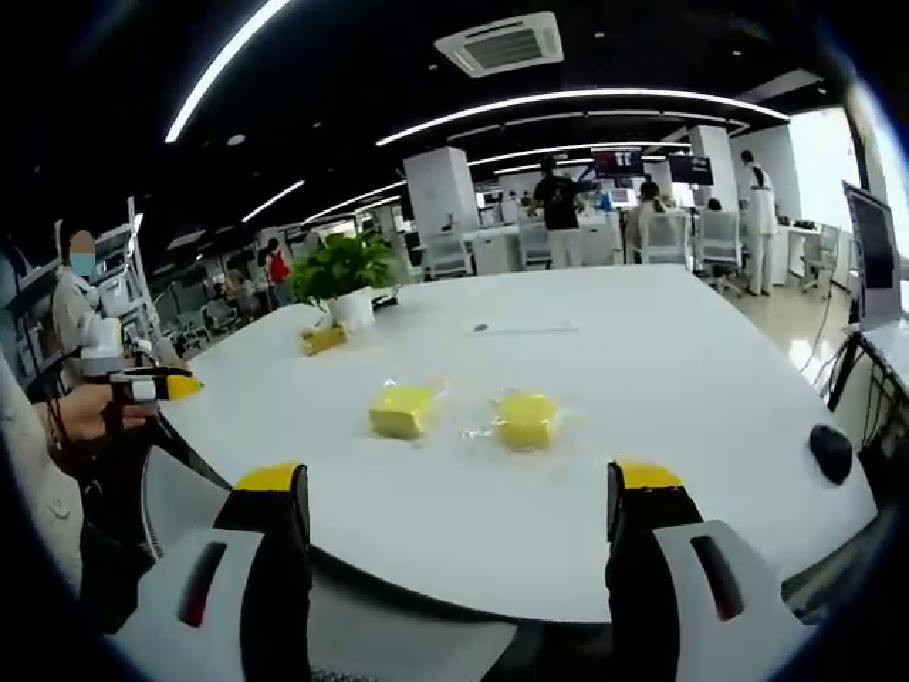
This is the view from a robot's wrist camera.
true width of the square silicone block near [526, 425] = 7 centimetres.
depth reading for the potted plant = 82 centimetres.
